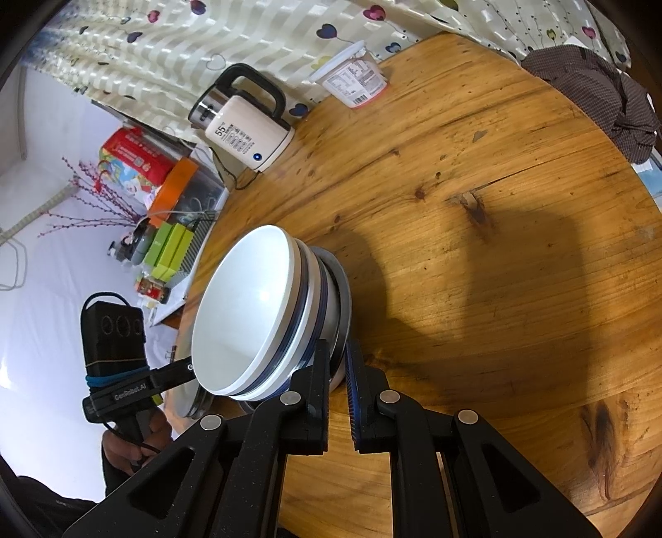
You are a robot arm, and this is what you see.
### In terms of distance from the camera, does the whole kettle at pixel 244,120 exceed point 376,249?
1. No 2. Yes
2

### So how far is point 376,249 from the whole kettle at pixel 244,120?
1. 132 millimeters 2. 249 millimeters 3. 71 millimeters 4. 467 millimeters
4

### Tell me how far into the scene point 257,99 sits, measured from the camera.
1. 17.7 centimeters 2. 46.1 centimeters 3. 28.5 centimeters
2

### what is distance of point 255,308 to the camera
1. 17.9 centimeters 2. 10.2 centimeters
1

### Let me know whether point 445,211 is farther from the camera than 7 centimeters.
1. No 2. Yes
2

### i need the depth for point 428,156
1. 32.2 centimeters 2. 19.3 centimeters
2

